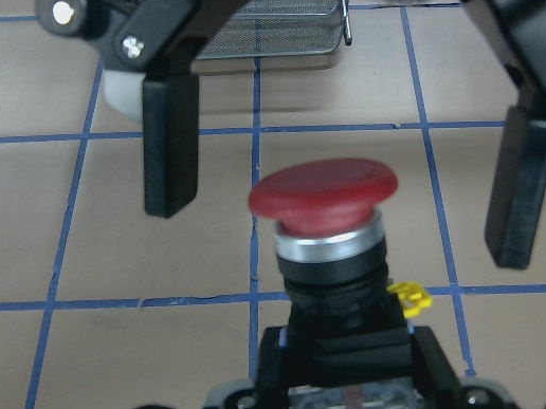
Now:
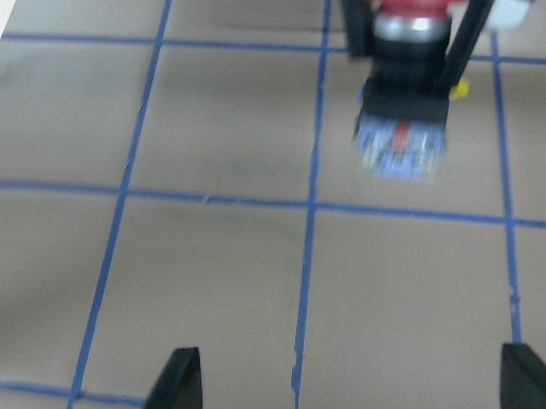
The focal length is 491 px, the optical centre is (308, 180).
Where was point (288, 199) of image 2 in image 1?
[229, 292]
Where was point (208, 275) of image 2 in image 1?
[148, 387]
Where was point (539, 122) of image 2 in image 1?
[473, 185]
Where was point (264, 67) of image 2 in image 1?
hidden
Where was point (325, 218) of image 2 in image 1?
[269, 308]
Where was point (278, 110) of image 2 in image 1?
[213, 197]
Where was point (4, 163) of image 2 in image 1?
out of view
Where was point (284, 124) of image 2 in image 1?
[219, 211]
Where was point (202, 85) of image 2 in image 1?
[132, 178]
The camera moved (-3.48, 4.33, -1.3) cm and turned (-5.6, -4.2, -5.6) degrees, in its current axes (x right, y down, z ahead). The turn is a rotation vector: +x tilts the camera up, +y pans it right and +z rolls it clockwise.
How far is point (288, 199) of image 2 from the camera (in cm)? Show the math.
Match in image 1: (229, 292)
Lens distortion: small
With the camera's turn undone = (229, 292) rotated by (5.6, 4.2, 5.6) degrees = (259, 235)
Shift in y = 235 - 199 = 36 px
Pixels from centre = 235 - 180 = 55 px
Depth = (focal length × move down - pixels from centre × move ahead) / shift = (491 × 4.33 - 55 × (-1.3)) / 36 = (2126.03 - (-71.5)) / 36 = 2197.53 / 36 = 61.0 cm
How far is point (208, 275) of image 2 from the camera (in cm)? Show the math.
Match in image 1: (148, 387)
Lens distortion: small
With the camera's turn undone = (148, 387) rotated by (5.6, 4.2, 5.6) degrees = (176, 315)
Shift in y = 315 - 275 = 40 px
Pixels from centre = 315 - 180 = 135 px
Depth = (focal length × move down - pixels from centre × move ahead) / shift = (491 × 4.33 - 135 × (-1.3)) / 40 = (2126.03 - (-175.5)) / 40 = 2301.53 / 40 = 57.5 cm
